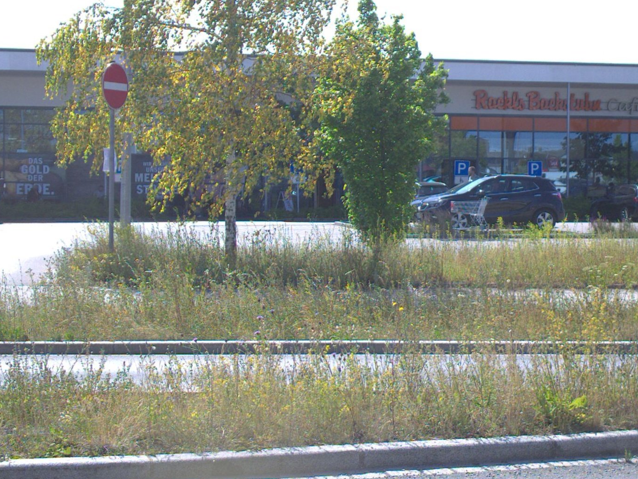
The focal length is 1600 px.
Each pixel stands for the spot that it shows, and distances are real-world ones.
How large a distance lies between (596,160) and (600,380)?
231ft

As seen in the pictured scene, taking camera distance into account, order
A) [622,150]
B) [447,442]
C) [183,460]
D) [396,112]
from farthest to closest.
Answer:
[622,150], [396,112], [447,442], [183,460]

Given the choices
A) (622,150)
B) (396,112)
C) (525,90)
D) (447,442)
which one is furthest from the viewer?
(622,150)

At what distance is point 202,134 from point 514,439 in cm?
1368

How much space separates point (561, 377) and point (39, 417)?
9.44 ft

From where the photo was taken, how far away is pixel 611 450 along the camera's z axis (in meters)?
8.32

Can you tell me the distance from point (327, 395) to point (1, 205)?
154 feet

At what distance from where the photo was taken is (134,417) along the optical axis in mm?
8299

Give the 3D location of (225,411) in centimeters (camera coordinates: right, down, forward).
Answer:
(-49, 90, 842)

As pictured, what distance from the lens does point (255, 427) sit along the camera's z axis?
826cm

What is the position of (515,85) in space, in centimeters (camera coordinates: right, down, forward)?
(865, -674, 7047)

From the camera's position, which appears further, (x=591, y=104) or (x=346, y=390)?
(x=591, y=104)

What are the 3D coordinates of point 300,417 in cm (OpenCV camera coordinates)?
(-10, 90, 811)

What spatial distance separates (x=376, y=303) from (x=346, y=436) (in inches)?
304

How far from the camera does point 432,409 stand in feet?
28.1

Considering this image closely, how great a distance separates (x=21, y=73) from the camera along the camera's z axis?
66153mm

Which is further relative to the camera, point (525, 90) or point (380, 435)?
point (525, 90)

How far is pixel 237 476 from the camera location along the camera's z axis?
7.63 m

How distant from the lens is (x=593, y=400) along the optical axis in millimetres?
9111

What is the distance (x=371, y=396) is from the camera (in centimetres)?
856

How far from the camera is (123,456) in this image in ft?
25.7

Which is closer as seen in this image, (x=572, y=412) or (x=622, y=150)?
(x=572, y=412)

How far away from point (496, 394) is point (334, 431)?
1079mm
